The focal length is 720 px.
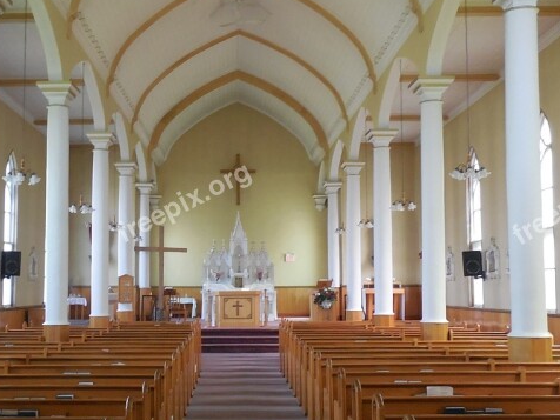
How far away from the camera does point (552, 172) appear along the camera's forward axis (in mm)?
13616

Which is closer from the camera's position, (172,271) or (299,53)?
(299,53)

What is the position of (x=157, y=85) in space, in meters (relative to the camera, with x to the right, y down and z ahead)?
(-3.19, -3.23, 18.52)

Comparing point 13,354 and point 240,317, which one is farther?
point 240,317

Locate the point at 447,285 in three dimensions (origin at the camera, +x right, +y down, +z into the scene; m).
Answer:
(4.60, 2.09, 20.30)

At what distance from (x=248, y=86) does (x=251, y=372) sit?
1201 cm

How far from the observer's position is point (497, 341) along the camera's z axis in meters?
10.3

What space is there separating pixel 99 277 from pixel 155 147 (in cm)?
852

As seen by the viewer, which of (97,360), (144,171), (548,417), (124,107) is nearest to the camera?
(548,417)

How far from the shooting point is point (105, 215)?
1459 centimetres

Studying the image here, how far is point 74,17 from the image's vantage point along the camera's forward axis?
38.0 ft

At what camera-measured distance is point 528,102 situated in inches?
319

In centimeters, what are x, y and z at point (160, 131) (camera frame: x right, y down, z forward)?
(-365, -240, 2175)

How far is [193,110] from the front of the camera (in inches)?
921

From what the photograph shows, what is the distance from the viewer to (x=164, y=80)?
738 inches

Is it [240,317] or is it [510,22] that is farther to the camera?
[240,317]

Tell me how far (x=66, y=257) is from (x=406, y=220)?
1412 centimetres

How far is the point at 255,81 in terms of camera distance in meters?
21.6

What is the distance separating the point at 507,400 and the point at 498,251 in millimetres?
12048

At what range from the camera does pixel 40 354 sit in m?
7.94

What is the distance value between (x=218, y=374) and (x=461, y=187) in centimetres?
951

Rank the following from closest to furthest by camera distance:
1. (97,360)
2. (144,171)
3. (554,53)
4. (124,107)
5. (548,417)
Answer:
(548,417)
(97,360)
(554,53)
(124,107)
(144,171)

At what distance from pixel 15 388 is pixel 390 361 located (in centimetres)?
377
